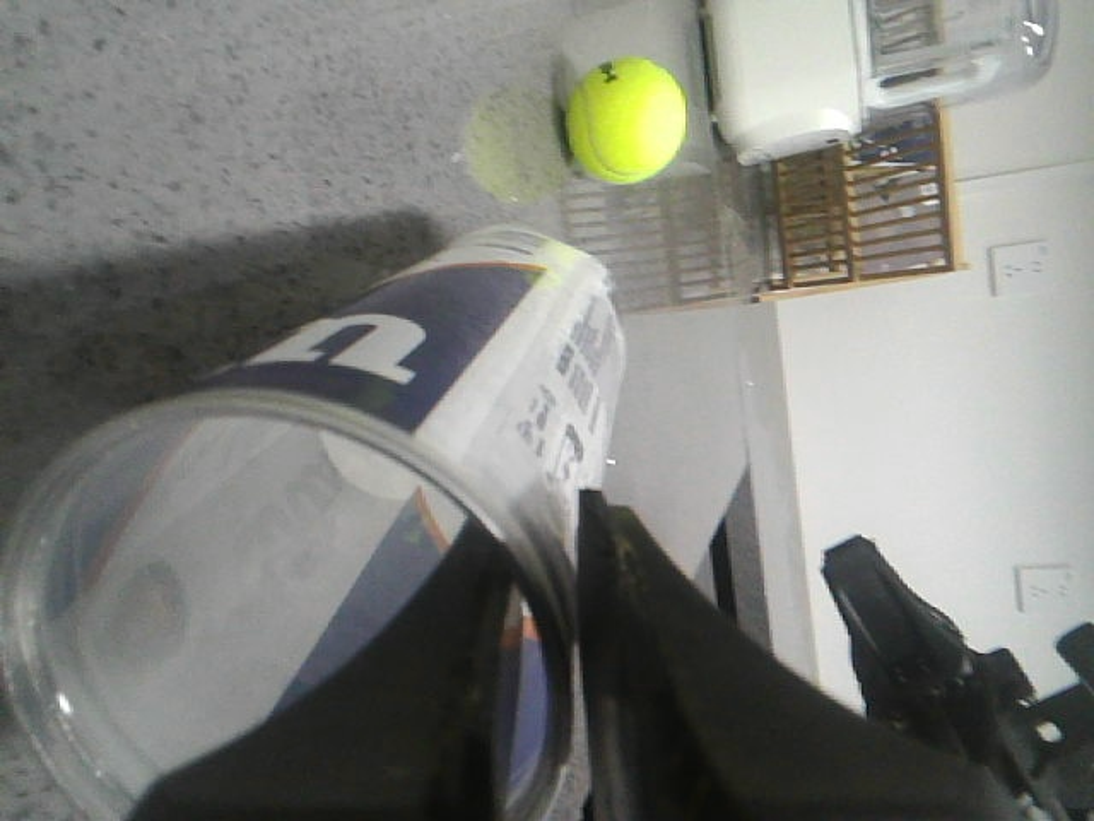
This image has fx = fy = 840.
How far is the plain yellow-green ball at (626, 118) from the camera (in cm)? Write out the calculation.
Physical size ≈ 6.4 cm
Opposite edges: (626, 57), (626, 182)
Size in the image = 182 - 57 = 125 px
Distance = focal length · physical size / size in the image = 840 · 6.4 / 125 = 43.0 cm
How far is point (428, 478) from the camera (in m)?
0.105
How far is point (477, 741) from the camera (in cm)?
6.9
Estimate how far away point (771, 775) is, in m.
0.061
